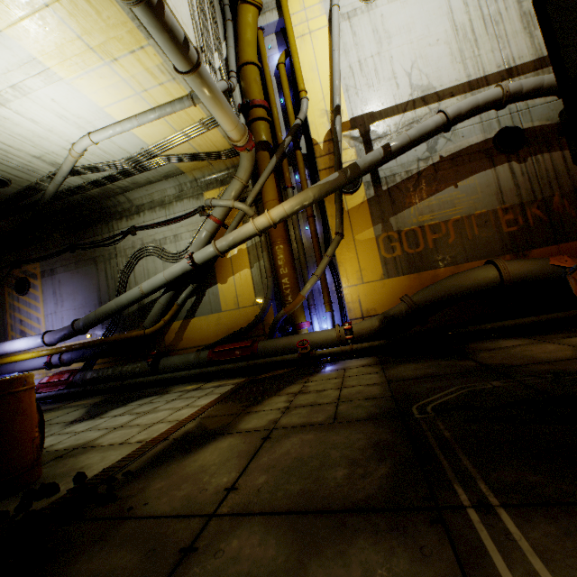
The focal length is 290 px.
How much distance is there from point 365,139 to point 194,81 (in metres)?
5.62

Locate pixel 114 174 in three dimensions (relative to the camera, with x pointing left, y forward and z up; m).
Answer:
(5.79, 9.62, 3.80)

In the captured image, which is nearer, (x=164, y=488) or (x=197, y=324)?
(x=164, y=488)

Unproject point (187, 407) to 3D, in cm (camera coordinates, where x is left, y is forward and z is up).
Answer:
(187, 536, -222)

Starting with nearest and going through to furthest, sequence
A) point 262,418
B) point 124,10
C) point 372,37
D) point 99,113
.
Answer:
point 262,418 → point 124,10 → point 99,113 → point 372,37

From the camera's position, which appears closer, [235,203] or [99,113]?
[99,113]

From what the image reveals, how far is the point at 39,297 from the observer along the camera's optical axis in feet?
40.3

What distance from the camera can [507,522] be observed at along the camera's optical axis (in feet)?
5.03

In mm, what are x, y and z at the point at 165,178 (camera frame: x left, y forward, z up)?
(4509, 10570, 4046)

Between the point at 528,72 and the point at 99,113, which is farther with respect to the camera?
the point at 528,72

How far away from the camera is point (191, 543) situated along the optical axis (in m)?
1.81

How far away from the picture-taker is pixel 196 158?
9.58m

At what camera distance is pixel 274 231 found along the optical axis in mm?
9711

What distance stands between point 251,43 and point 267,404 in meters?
12.2

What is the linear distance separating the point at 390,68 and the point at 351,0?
295 centimetres

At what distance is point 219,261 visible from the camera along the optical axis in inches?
410

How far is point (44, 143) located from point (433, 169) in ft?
36.6

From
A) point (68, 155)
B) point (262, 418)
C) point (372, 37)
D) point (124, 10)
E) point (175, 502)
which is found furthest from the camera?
point (372, 37)

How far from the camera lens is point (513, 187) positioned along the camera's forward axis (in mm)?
8352

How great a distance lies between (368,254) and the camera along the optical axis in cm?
920

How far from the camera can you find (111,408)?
6.61 meters

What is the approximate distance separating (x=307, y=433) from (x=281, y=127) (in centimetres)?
1062

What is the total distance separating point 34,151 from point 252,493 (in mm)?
10497
